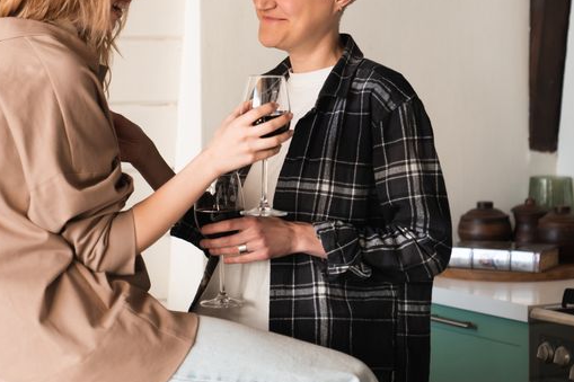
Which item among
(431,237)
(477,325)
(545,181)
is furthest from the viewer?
(545,181)

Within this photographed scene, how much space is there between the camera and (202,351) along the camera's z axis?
1759 millimetres

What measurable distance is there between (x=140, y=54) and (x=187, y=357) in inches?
67.5

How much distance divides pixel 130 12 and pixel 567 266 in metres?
1.39

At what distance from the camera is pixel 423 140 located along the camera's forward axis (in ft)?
7.27

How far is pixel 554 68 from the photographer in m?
3.86

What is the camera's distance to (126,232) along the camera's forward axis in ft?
5.64

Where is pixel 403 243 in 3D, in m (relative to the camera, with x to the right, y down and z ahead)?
(0.20, 0.09, 2.14)

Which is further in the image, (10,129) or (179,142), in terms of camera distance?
(179,142)

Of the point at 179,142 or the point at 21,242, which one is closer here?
the point at 21,242

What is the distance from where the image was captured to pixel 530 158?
394 centimetres

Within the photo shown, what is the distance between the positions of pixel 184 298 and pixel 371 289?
4.02 ft

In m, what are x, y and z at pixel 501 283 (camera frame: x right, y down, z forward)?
(0.58, 0.25, 3.44)

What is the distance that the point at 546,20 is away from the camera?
12.6 feet

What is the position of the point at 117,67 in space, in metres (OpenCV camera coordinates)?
(-0.44, -0.32, 3.31)

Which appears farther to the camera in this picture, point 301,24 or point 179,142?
point 179,142

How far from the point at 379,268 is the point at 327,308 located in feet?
0.39

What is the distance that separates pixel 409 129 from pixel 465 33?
5.34 feet

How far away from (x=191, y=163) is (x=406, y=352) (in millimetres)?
719

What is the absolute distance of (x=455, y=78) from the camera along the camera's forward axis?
3775 millimetres

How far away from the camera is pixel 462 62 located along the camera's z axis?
12.4 feet

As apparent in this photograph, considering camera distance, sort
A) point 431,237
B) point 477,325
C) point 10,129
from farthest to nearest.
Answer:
point 477,325
point 431,237
point 10,129

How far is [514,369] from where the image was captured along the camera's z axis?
3134 millimetres
